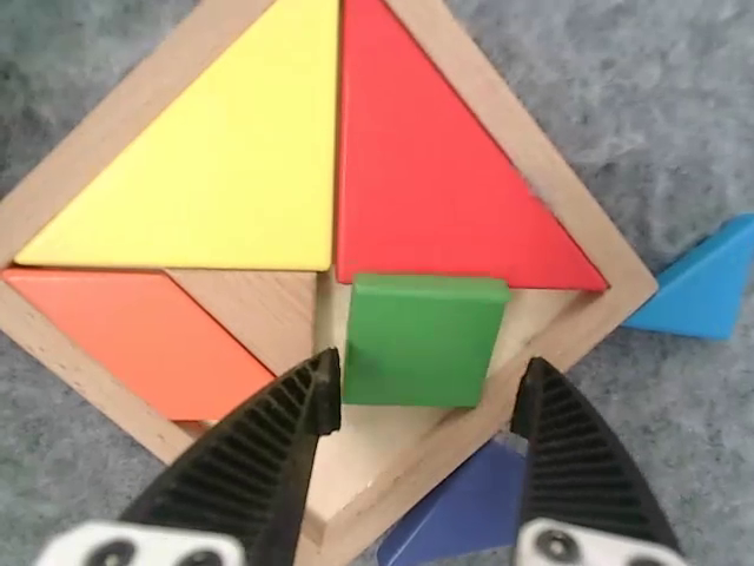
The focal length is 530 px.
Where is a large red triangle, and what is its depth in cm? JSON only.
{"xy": [437, 176], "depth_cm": 12.9}
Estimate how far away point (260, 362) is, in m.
0.131
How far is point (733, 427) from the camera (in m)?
0.171
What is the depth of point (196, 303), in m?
0.126
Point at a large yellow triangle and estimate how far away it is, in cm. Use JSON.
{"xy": [224, 152], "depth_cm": 11.9}
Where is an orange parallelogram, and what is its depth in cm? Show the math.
Location: (140, 337)
Opposite edges: (103, 365), (175, 283)
Size in pixels = √((175 − 103)² + (365 − 283)²) = 109 px
Physical size ≈ 2.6 cm
Depth = focal length × physical size / size in pixels = 530 × 2.6 / 109 = 12.6 cm
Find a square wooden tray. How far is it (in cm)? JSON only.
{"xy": [124, 118], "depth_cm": 11.5}
